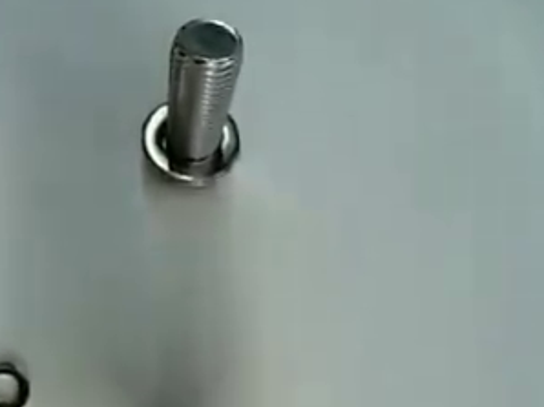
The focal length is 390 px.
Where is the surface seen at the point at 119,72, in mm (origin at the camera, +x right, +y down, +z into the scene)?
(-65, -62, 160)

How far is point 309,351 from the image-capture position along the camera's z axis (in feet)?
0.442

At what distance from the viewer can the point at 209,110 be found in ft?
0.360

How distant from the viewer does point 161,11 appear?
18.2 cm

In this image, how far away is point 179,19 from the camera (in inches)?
7.17

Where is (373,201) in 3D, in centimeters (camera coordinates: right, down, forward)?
(4.5, -0.2, 16.7)

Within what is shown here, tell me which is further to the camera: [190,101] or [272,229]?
[272,229]

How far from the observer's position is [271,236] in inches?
5.80

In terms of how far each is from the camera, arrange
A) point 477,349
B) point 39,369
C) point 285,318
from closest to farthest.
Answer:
1. point 39,369
2. point 285,318
3. point 477,349

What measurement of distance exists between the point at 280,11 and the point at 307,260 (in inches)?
5.58

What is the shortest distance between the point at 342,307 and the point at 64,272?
0.343 ft

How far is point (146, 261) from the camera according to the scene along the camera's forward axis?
0.130 metres

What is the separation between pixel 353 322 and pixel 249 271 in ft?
0.150

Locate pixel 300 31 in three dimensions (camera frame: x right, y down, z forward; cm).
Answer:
(2.0, -9.4, 20.0)

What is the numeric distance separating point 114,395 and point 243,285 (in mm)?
60

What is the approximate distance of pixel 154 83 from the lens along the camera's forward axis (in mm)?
161

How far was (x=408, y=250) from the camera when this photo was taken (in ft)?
0.536

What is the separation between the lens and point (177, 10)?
7.29 inches

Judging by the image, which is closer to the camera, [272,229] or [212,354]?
[212,354]

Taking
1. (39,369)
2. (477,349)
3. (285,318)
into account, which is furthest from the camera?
(477,349)

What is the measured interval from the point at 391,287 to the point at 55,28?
0.200m

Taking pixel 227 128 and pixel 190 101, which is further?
pixel 227 128

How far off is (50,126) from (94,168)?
0.098 ft
